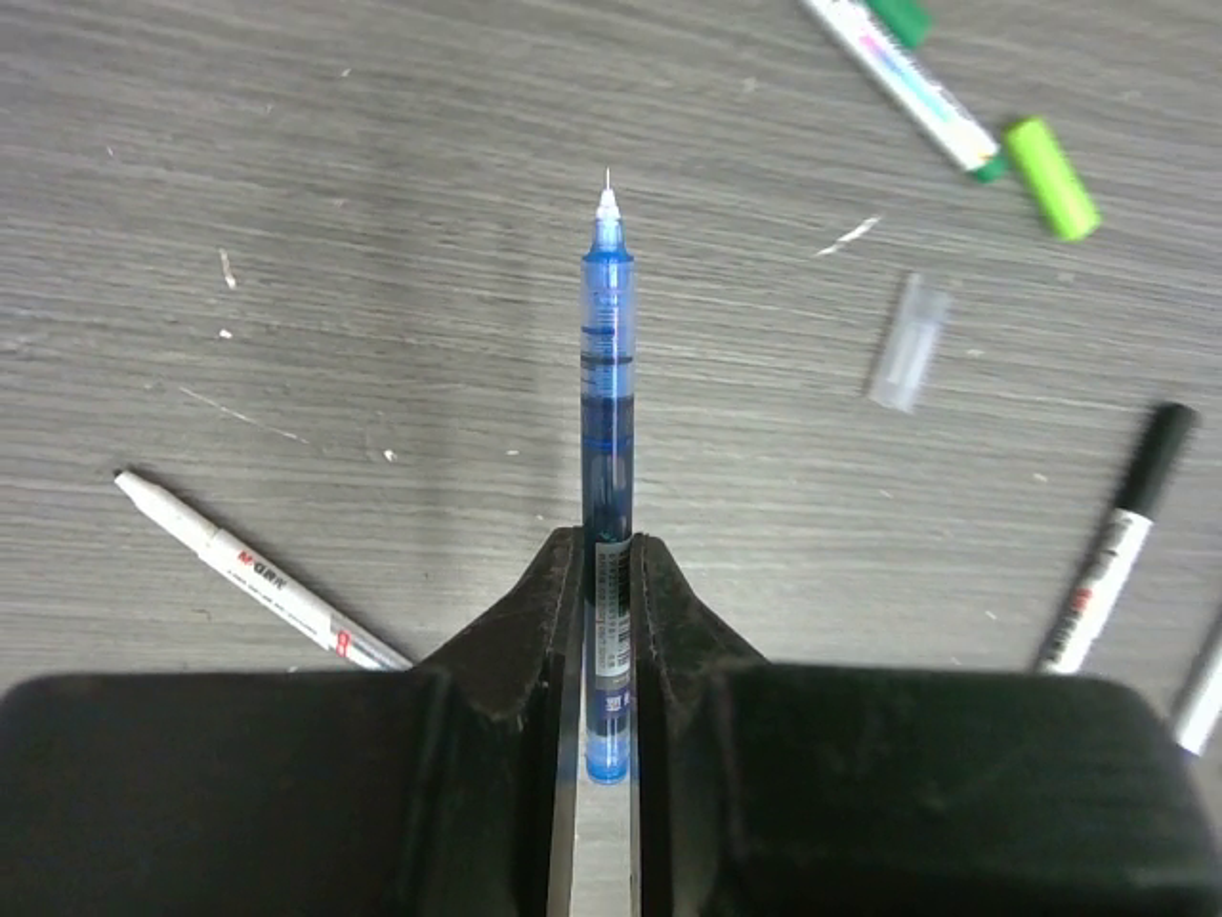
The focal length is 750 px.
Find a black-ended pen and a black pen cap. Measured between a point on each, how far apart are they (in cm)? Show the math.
Black-ended pen: at (1131, 520), depth ≈ 26.7 cm
Black pen cap: at (1173, 421), depth ≈ 26.4 cm
Offset across the image ≈ 3.8 cm
Depth offset = 26.7 - 26.4 = 0.3 cm
Total distance = √(offset across the image² + depth offset²) = √(3.8² + 0.3²) = 3.8 cm
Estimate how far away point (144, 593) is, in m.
0.215
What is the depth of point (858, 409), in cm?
24.9
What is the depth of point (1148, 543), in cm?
28.0
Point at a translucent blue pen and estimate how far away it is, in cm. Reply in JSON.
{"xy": [608, 314], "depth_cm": 12.7}
